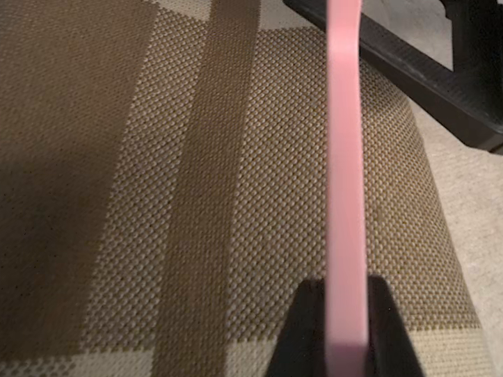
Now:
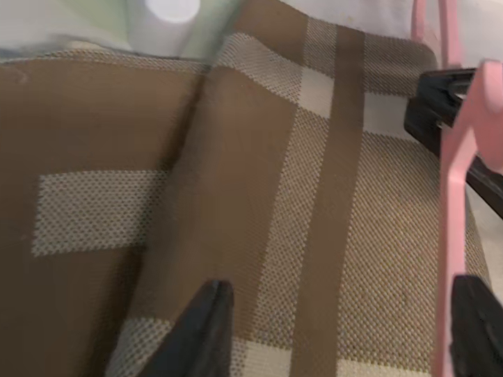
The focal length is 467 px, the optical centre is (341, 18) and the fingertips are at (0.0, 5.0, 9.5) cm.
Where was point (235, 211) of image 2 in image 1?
[49, 167]
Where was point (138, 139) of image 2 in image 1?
out of view
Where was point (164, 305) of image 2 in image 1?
out of view
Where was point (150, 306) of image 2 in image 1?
out of view
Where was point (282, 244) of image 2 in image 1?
[134, 202]
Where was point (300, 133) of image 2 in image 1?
[162, 44]
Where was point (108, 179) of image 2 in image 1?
out of view
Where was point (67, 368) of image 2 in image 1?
out of view
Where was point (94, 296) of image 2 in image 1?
out of view
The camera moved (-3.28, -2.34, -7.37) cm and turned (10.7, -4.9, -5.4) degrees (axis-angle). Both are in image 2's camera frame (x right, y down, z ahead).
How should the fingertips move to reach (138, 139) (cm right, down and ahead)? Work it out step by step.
Same point in image 1: out of view, so can't triangulate
Depth by eye ≈ 24.2 cm
Right of the camera ≈ -10.5 cm
Down from the camera ≈ 5.8 cm
Offset = (right, down, depth) − fingertips = (-10.5, 5.8, 24.2) − (0.0, 5.0, 9.5) = (-10.5, 0.8, 14.7) cm
Is that point where the fingertips would close? no
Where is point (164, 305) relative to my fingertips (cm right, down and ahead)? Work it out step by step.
Same point in image 1: out of view, so can't triangulate
Depth by eye ≈ 19.0 cm
Right of the camera ≈ -7.2 cm
Down from the camera ≈ 10.8 cm
Offset = (right, down, depth) − fingertips = (-7.2, 10.8, 19.0) − (0.0, 5.0, 9.5) = (-7.2, 5.8, 9.5) cm
Is that point where the fingertips would close? no
